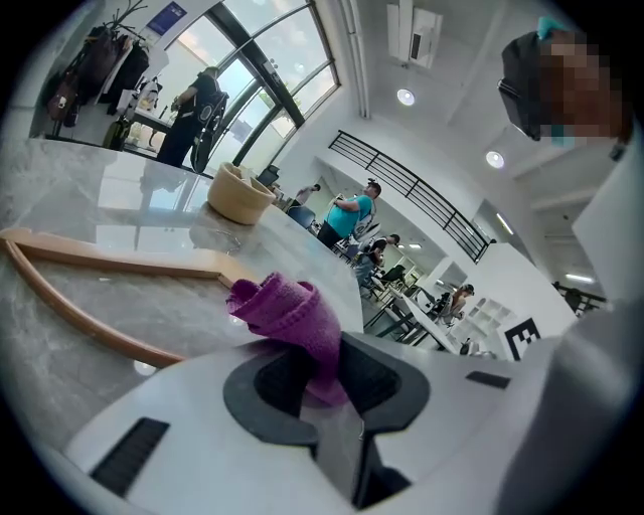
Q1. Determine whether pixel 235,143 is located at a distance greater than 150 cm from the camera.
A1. Yes.

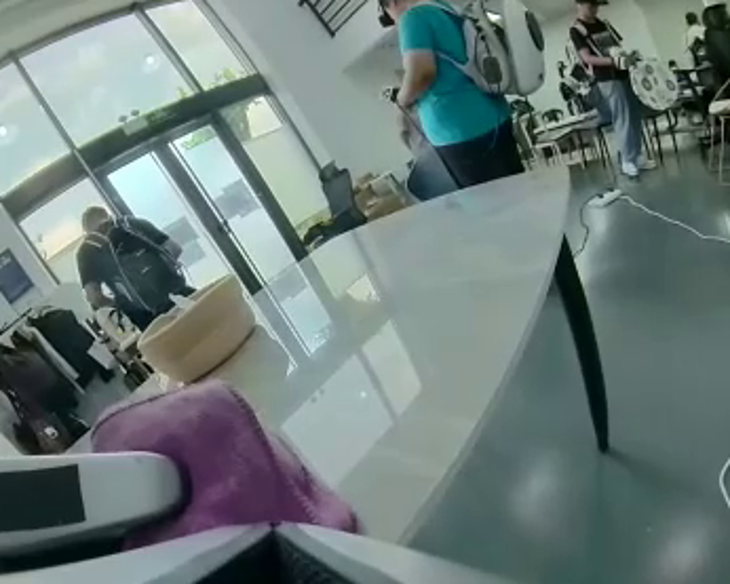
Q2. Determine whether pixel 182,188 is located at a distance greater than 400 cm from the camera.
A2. No.

